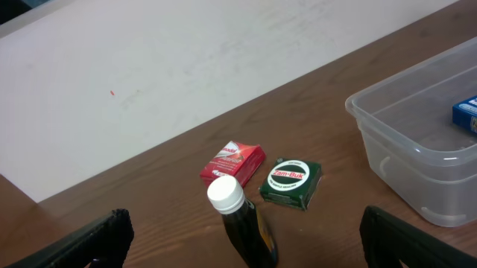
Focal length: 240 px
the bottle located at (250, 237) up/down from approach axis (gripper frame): down by 11 centimetres
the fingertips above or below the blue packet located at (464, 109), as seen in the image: below
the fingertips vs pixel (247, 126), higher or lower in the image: lower
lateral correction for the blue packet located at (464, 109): right
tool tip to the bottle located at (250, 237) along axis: 9 centimetres
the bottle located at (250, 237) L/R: right
